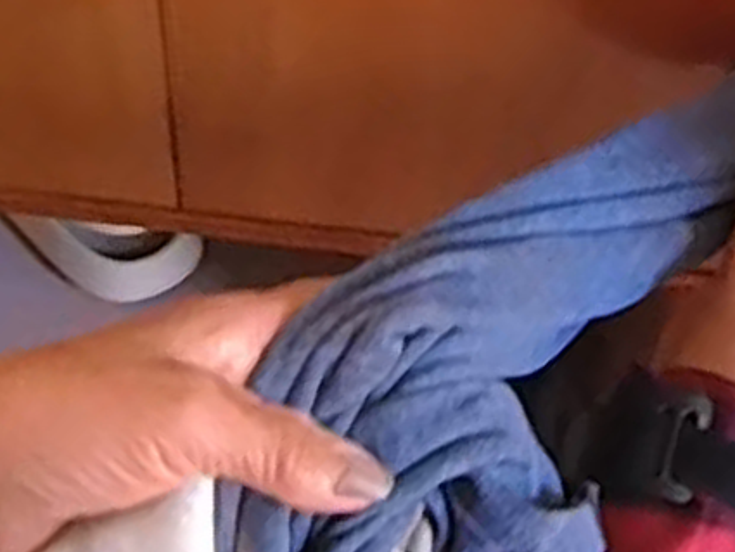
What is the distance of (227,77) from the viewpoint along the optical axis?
0.456 metres

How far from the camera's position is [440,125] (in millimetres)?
469

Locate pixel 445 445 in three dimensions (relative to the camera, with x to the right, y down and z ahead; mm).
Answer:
(21, 44, 317)

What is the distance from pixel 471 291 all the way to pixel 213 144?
0.613 feet

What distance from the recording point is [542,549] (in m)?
0.321

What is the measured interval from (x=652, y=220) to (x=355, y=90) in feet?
0.423

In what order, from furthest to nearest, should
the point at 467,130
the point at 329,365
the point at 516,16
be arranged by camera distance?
the point at 467,130 → the point at 516,16 → the point at 329,365

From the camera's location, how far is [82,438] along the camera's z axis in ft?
0.926

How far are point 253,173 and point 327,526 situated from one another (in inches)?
8.39

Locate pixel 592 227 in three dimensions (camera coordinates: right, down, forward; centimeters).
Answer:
(7.0, -1.5, 37.3)

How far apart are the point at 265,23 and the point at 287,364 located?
0.533ft

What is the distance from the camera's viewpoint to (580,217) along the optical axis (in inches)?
14.64

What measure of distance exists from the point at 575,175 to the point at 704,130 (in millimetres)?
55

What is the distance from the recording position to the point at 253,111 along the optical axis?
1.545 feet

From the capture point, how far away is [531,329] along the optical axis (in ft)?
1.130

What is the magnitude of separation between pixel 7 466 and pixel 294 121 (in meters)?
0.224

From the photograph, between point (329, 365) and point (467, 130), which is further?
point (467, 130)

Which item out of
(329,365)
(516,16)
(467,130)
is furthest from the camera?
(467,130)

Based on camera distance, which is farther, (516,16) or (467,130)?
(467,130)

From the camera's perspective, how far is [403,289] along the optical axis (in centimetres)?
32.5

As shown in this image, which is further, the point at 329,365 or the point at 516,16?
the point at 516,16

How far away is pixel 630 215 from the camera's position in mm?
383

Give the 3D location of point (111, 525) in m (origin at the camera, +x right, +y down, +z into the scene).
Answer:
(-0.059, 0.059, 0.296)
